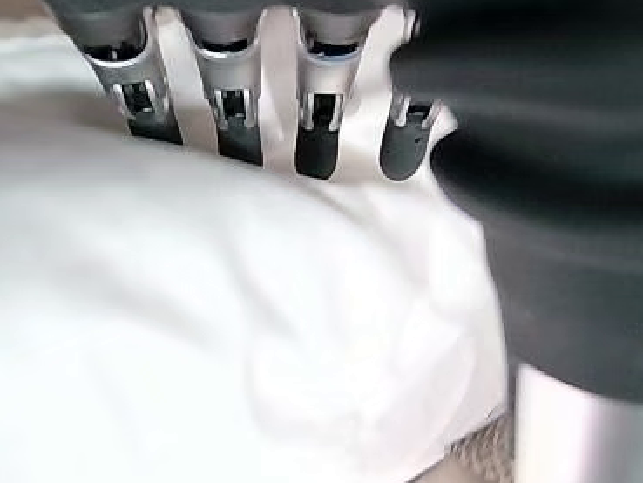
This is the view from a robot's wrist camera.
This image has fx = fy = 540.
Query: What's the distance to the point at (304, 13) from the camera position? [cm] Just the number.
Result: 13
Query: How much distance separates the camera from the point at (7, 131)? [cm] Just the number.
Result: 13
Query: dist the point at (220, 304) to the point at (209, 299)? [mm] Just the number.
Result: 3
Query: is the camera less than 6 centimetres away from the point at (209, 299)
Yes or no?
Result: no
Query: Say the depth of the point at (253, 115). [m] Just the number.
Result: 0.16
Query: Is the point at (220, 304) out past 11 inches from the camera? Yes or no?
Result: no
